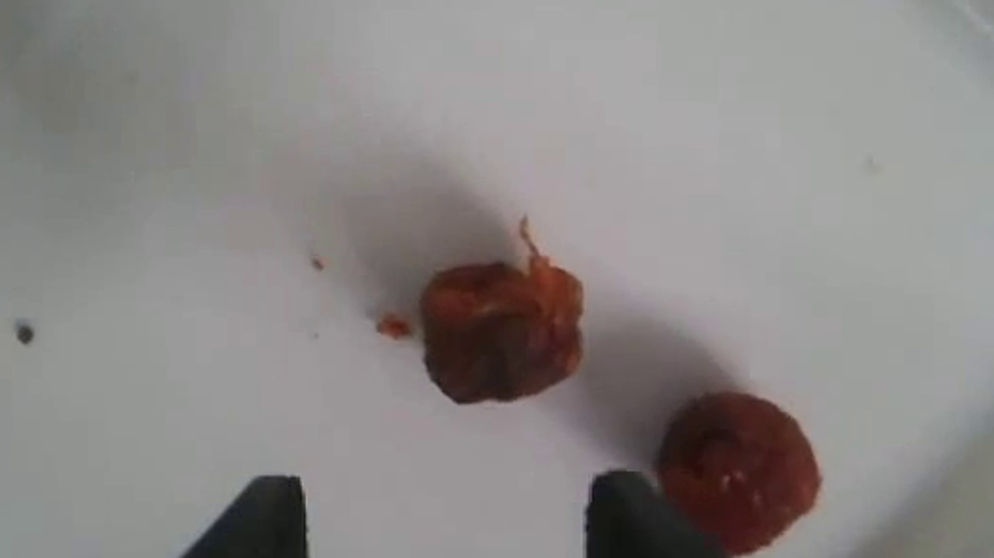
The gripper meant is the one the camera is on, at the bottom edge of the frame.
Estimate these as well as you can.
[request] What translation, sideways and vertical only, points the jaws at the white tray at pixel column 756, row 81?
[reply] Right 5.1 centimeters, up 5.0 centimeters
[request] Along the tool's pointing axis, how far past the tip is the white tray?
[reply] 5.5 centimeters
